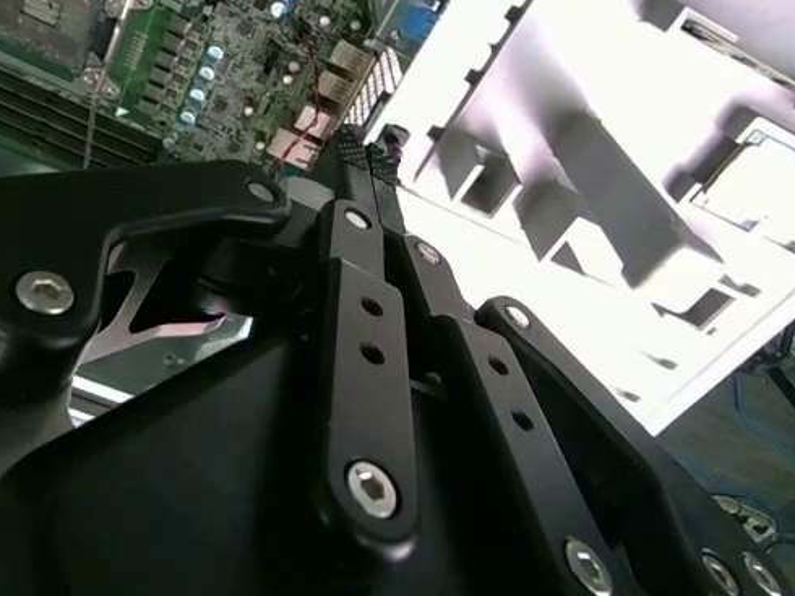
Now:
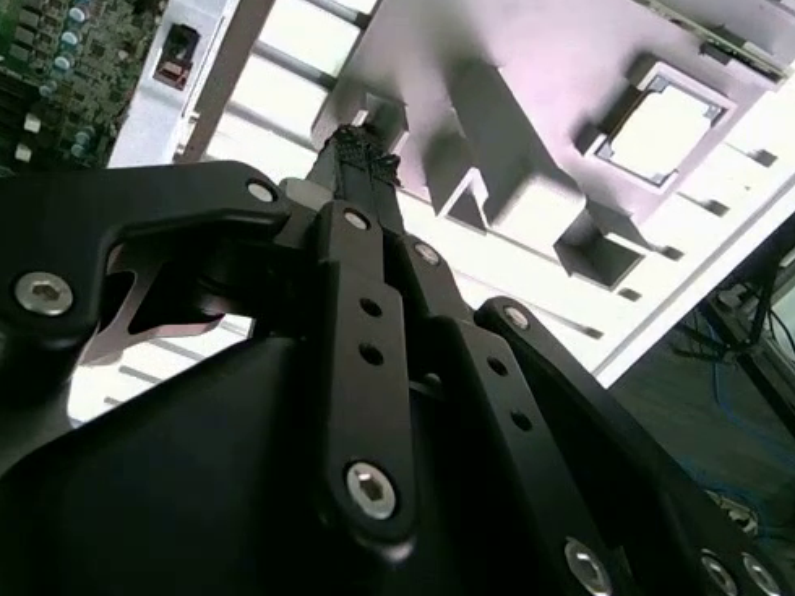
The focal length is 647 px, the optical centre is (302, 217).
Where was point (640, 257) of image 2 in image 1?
[730, 299]
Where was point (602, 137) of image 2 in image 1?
[698, 186]
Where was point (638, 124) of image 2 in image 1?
[734, 174]
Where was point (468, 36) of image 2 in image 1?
[571, 91]
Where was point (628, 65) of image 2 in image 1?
[725, 119]
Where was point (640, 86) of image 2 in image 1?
[738, 140]
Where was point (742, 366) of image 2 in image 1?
[773, 378]
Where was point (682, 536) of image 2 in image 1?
on the gripper
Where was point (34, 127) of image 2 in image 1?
hidden
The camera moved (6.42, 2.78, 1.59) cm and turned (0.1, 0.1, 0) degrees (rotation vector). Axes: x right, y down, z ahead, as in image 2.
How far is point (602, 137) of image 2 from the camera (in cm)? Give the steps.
Same point in image 1: (698, 186)
Lens distortion: small
Corrected for the turn = (698, 186) rotated by (-0.1, -0.1, 0) degrees = (696, 187)
Parallax in x = 696 - 602 = 94 px
Pixels from centre = 696 - 302 = 394 px
Depth = (focal length * move right - pixels from centre * move ahead) / parallax = (647 * 6.42 - 394 * 1.59) / 94 = (4153.74 - 626.46) / 94 = 3527.28 / 94 = 37.5 cm
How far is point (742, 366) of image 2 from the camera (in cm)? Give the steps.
Same point in image 1: (773, 378)
Lens distortion: too large to triangulate
Depth ~ 108.6 cm
